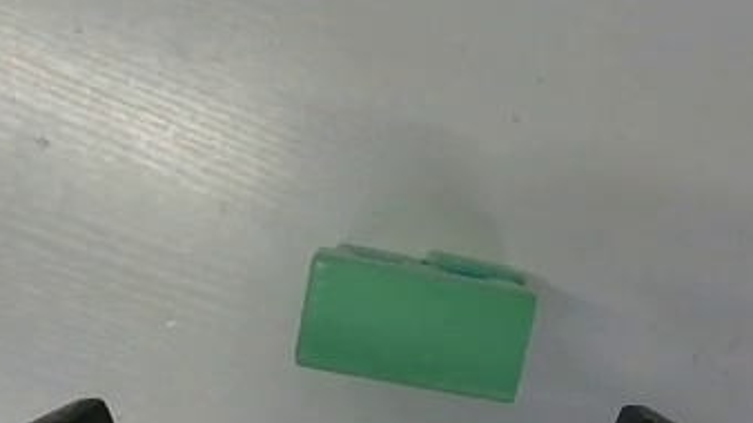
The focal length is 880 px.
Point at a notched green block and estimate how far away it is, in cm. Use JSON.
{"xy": [444, 319], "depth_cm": 22.6}
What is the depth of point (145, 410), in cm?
30.3
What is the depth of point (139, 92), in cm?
28.7
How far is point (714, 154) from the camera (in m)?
0.296
